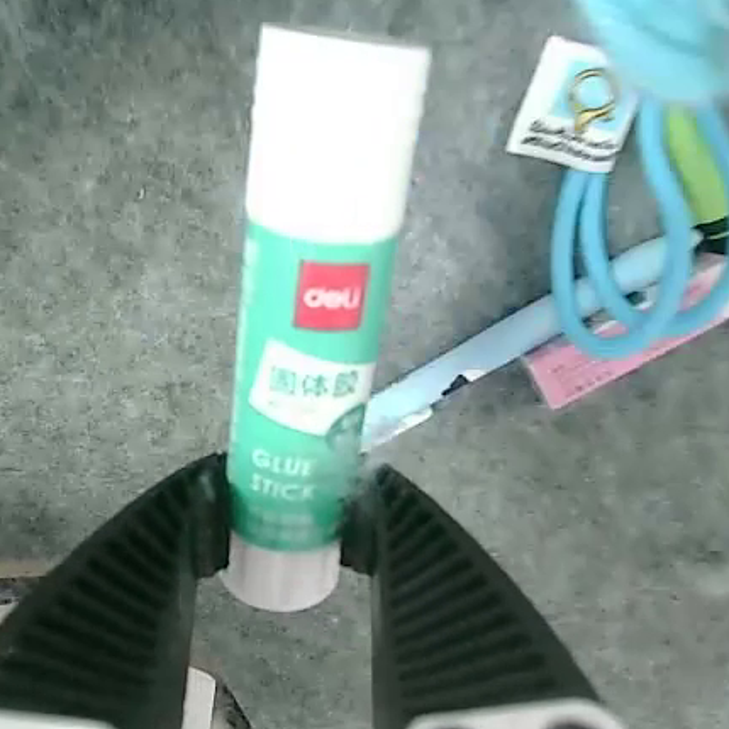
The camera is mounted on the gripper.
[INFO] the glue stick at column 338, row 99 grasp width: 2.1 centimetres
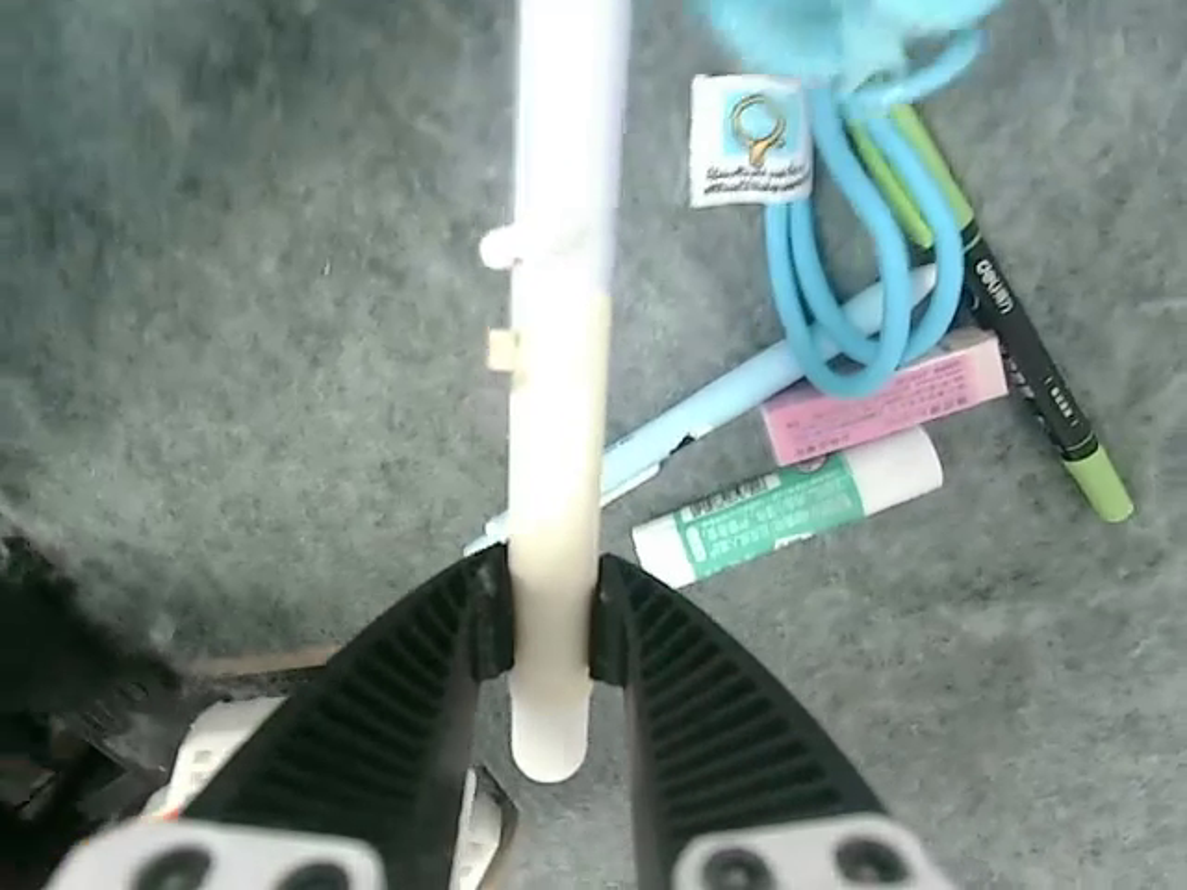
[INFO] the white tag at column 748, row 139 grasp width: 2.9 centimetres
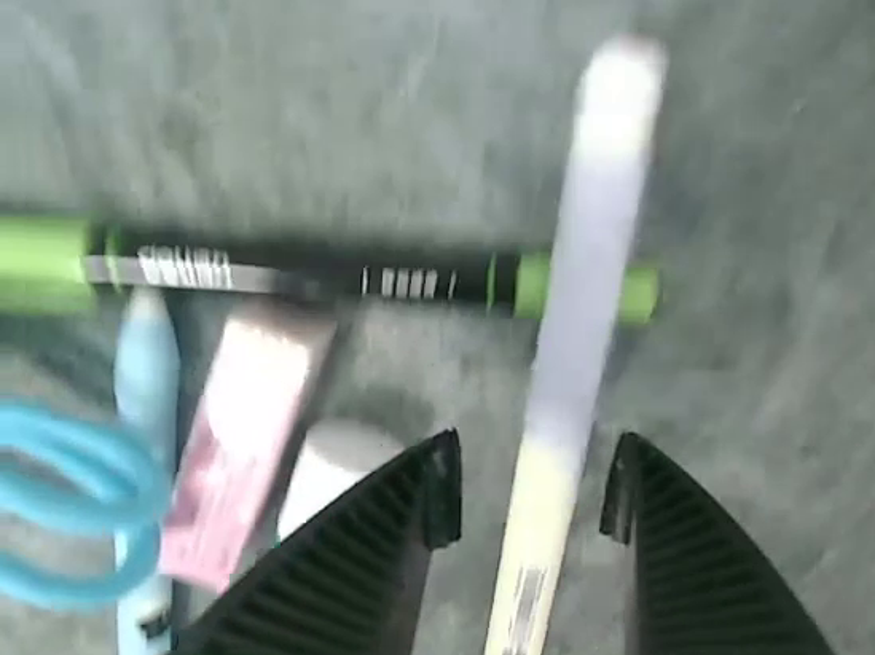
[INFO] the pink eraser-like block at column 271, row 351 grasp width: 1.8 centimetres
